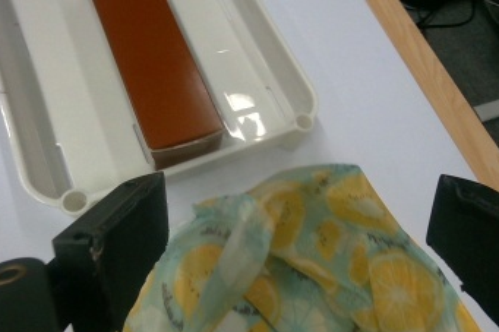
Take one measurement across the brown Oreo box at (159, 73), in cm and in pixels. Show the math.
True size ≈ 4.7 cm
Endpoints: (126, 86), (194, 60)
Size in the image = √((194 - 126)² + (86 - 60)²) = 73 px
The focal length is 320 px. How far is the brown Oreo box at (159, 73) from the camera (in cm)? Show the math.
Distance = focal length · true size / size in the image = 320 · 4.7 / 73 = 20.6 cm
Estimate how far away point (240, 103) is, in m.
0.275
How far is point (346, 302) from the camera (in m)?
0.214
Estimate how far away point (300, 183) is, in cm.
17.7
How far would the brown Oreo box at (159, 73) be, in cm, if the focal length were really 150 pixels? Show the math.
Distance = focal length · true size / size in the image = 150 · 4.7 / 73 = 9.7 cm
